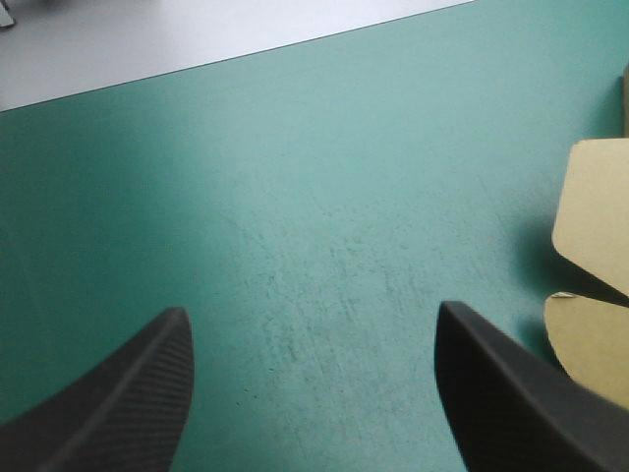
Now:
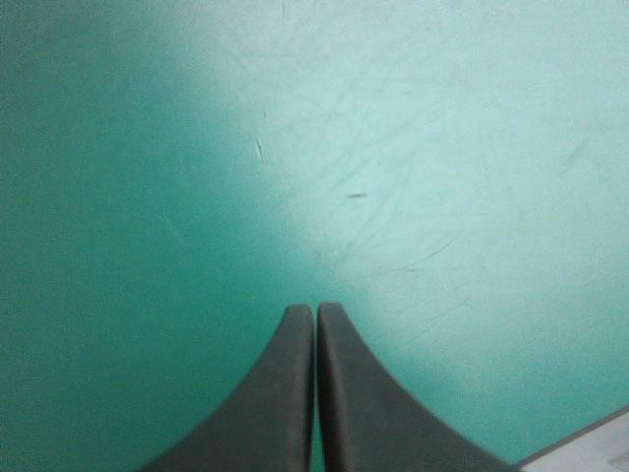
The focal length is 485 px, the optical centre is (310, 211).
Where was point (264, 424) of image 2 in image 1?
on the gripper
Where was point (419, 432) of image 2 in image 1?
on the gripper
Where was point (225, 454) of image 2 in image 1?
on the gripper
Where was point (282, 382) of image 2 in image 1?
on the gripper
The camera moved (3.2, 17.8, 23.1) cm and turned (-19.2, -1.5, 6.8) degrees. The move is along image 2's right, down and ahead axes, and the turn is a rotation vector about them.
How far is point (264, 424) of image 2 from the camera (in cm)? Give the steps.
In image 1: it moves with the camera, so can't triangulate
Estimated depth: about 6.9 cm
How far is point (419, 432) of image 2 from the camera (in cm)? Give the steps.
In image 1: it moves with the camera, so can't triangulate
Estimated depth: about 6.7 cm
